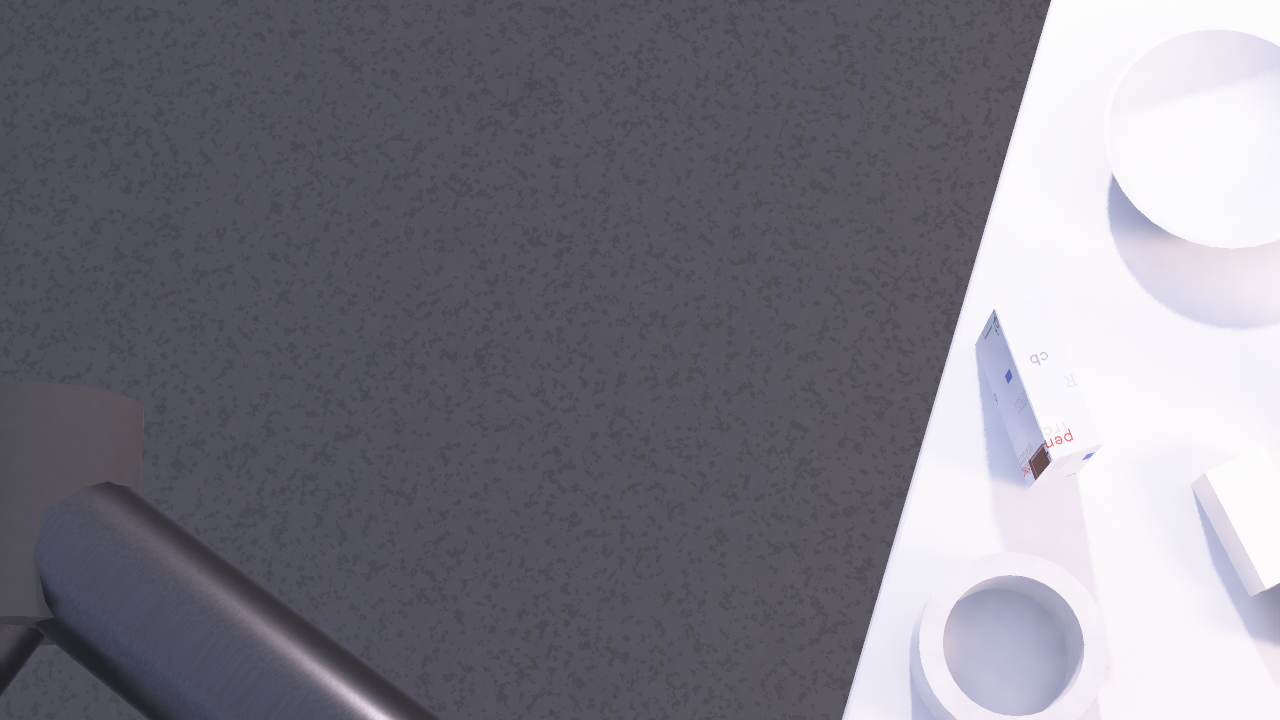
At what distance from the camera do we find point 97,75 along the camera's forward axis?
7.395ft

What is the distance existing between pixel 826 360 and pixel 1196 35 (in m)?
0.990

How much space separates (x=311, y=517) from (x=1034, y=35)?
3.164 ft

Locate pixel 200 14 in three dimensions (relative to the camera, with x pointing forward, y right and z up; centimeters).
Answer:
(227.2, -50.1, 39.4)

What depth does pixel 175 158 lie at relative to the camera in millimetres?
2225

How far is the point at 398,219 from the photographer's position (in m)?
2.201

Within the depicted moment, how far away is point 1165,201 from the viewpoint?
1.181m

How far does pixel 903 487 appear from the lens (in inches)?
83.04

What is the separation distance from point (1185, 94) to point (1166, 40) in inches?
1.55

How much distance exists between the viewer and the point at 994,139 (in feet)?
7.256

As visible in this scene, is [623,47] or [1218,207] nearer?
[1218,207]

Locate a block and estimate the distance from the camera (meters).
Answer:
[1246,516], 1.105 meters

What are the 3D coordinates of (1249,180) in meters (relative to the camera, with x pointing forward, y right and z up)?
(1.188, 0.364, 0.107)

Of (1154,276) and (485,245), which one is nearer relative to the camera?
(1154,276)

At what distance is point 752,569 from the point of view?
2.089 metres

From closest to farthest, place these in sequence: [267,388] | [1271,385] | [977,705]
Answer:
[977,705] < [1271,385] < [267,388]

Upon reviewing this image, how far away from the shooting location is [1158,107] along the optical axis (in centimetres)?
119.9

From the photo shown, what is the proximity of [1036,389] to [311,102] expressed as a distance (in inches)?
52.45
